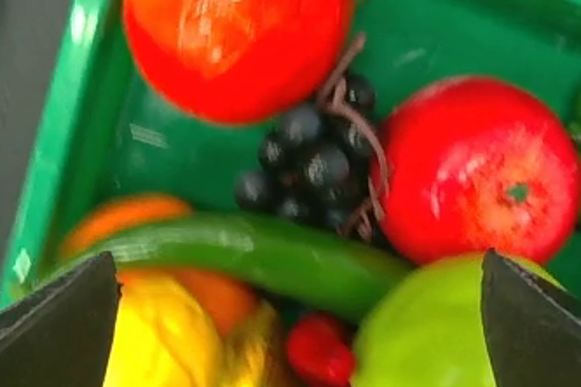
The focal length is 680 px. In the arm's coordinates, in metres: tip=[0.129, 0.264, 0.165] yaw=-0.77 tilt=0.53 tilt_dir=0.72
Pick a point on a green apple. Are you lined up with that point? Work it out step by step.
Green apple: pixel (428, 365)
Where the gripper would land: (285, 143)
Error right in the picture ≈ 0.036 m
Error up in the picture ≈ -0.039 m
Picture right, in the arm's axes = (cos(yaw), sin(yaw)) = (cos(-0.77), sin(-0.77)) = (0.718, -0.696)
Picture up, in the arm's axes = (-sin(yaw), cos(yaw)) = (0.696, 0.718)
Move = error right · picture right + error up · picture up = 0.036 · (0.718, -0.696) + (-0.039) · (0.696, 0.718) = (-0.001, -0.053) m
New position = tip + move = (0.129, 0.264) + (-0.001, -0.053) = (0.128, 0.211) m
Length of the move = √((-0.001)² + (-0.053)²) = 0.053 m
Lined up (within 0.02 m)? 0.053 ≥ 0.02, so no
